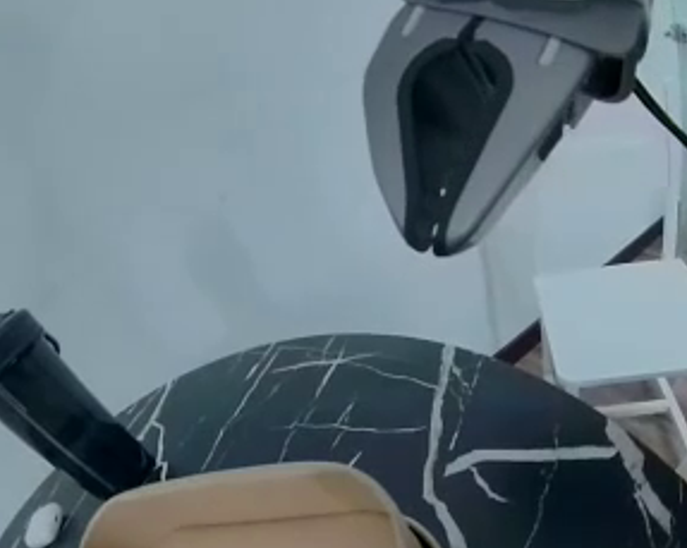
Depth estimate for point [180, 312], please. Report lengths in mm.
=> 688 mm
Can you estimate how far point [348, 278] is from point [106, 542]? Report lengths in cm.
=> 73 cm
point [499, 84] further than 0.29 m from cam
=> Nope
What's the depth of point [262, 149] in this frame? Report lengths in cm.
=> 72 cm
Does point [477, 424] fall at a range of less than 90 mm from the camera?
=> Nope
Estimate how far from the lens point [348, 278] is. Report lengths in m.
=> 0.84 m
